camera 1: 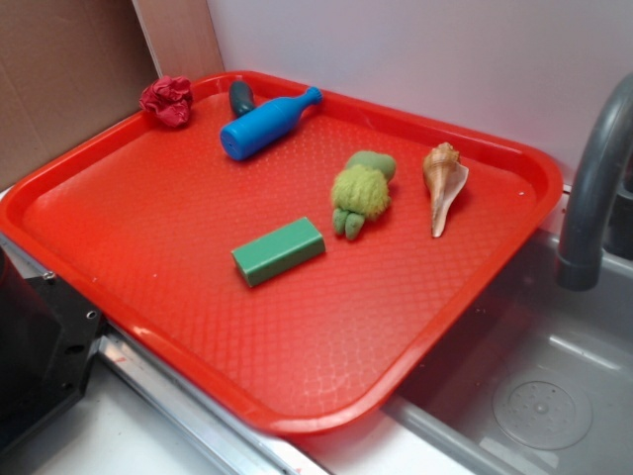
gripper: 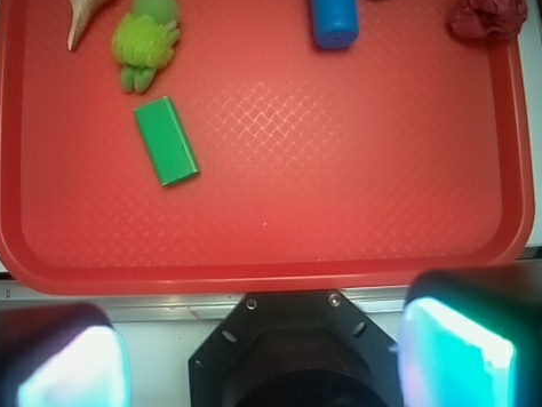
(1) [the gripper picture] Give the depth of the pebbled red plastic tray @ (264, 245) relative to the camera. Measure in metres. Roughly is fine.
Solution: 0.29 m.
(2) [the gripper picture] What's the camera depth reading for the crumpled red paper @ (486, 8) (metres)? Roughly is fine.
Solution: 0.26 m.
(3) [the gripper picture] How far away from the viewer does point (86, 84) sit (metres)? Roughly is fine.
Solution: 0.29 m.
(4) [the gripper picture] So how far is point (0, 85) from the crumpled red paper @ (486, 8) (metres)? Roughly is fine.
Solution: 0.37 m.
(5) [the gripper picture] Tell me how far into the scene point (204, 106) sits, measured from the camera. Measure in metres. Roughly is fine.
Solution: 0.29 m.
